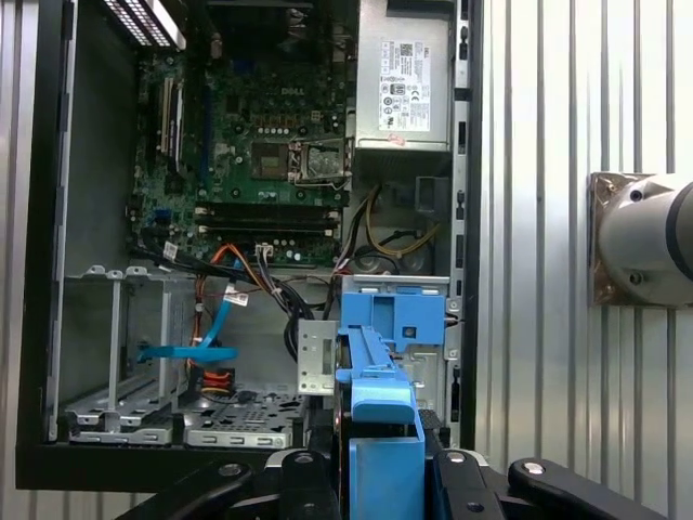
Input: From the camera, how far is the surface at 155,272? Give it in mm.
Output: approx. 481 millimetres
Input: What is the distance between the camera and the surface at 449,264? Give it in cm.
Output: approx. 34.6 centimetres
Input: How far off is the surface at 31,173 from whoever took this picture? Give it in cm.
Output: approx. 33.6 centimetres
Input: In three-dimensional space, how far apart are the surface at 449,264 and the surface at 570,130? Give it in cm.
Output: approx. 30.5 centimetres
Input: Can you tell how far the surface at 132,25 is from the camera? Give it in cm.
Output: approx. 44.5 centimetres
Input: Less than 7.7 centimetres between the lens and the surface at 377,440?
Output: no
